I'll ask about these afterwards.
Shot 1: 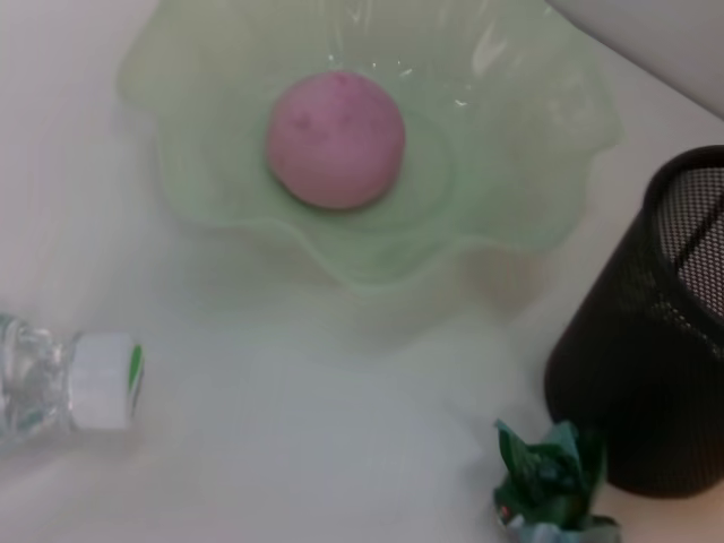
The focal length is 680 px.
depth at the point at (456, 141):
36.4 cm
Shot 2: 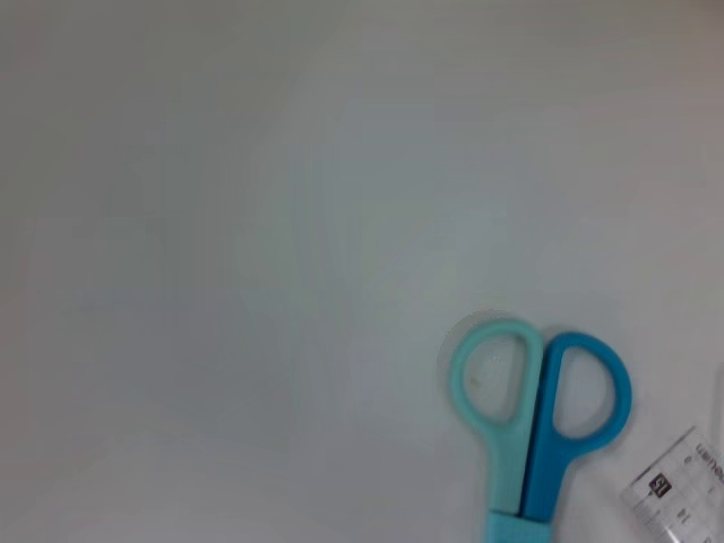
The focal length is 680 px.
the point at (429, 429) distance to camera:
20.5 cm
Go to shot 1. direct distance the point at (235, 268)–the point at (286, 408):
7.3 cm
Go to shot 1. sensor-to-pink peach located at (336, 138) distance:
30.4 cm
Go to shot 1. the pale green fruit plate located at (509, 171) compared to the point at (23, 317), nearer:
The point at (23, 317)
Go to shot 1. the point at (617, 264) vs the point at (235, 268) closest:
The point at (617, 264)
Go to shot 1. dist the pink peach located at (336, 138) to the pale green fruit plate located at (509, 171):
9.4 cm
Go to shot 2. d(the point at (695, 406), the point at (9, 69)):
24.5 cm
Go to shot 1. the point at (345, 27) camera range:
38.0 cm
